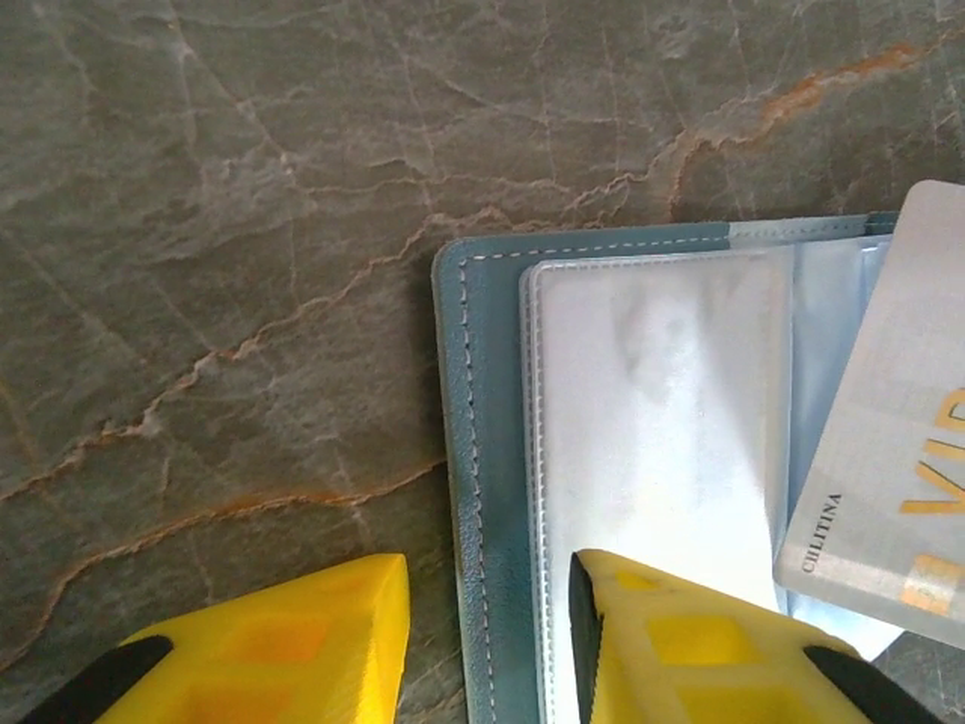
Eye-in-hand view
**Question:** For a narrow frame that holds only half the photo, left or right, which half should go in so the pale credit card at (876, 536) is excluded?
**Answer:** Left.

**Question:** If I tell a helper to swap the wallet at (477, 272) with the pale credit card at (876, 536), in which direction would they carry the pale credit card at (876, 536) across the image, right or left?
**Answer:** Left.

